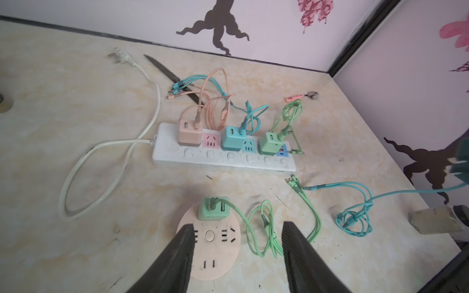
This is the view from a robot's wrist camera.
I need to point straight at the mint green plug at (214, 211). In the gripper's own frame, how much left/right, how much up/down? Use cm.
In gripper coordinates, pointing the fingers straight at the mint green plug at (214, 211) calls for a shift of 3.1 cm to the left and 9.5 cm down.
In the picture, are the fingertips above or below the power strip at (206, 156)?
The fingertips appear below the power strip at (206, 156) in the picture.
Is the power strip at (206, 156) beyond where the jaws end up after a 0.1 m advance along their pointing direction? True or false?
true
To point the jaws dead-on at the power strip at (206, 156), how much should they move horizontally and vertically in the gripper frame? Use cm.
The alignment correction needed for the power strip at (206, 156) in the gripper's own frame is 5.8 cm to the left and 8.0 cm down.
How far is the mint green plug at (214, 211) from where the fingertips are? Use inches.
About 5.5 in straight-line.
